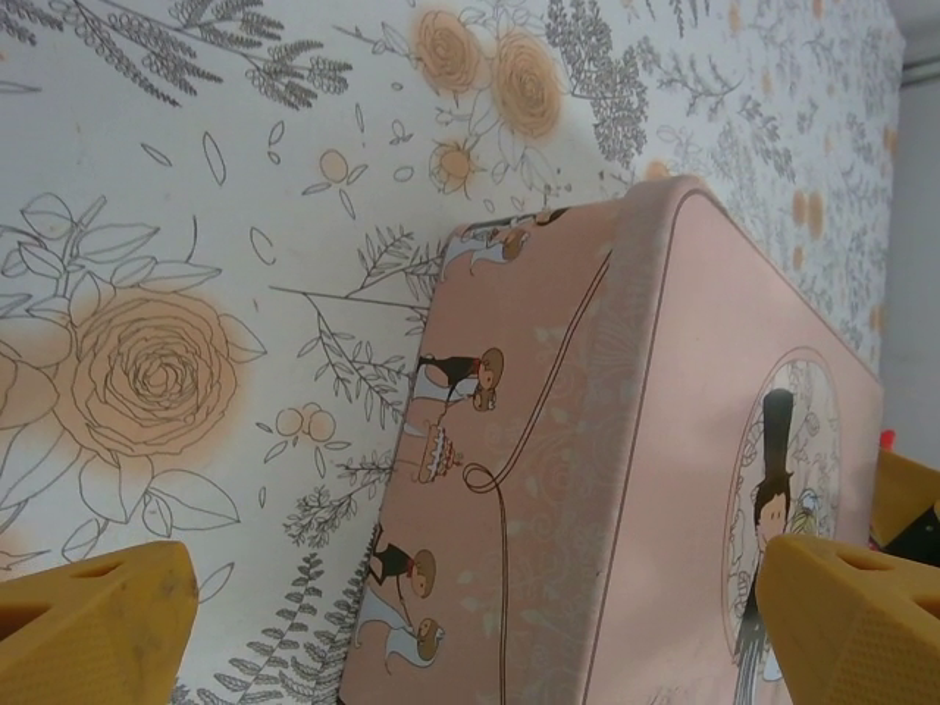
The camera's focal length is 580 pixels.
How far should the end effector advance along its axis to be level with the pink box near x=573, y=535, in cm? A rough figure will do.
About 3 cm along the axis.
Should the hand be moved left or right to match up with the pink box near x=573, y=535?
Right, judging by the image.
